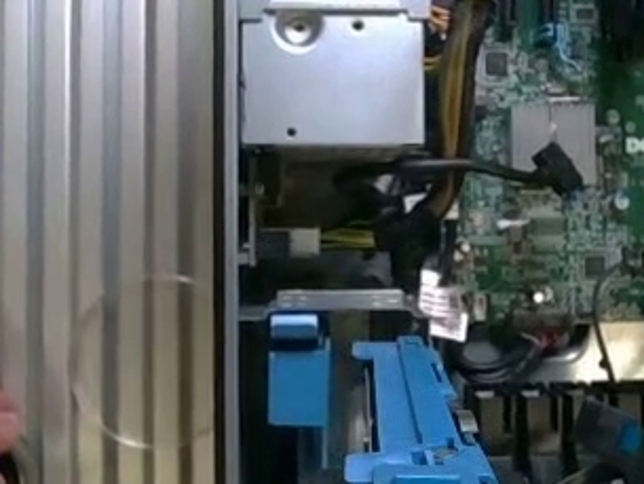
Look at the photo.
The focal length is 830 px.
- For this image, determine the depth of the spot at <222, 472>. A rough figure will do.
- 0.29 m
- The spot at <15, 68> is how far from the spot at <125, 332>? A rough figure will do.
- 0.16 m
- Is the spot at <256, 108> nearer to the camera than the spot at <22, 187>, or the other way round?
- the spot at <256, 108>
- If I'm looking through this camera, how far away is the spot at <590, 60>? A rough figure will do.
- 0.43 m
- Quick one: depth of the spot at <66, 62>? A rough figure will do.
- 0.45 m
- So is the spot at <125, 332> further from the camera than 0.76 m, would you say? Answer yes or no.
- no
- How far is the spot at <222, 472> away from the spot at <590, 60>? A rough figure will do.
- 0.29 m
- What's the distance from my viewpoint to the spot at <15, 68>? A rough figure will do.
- 0.45 m
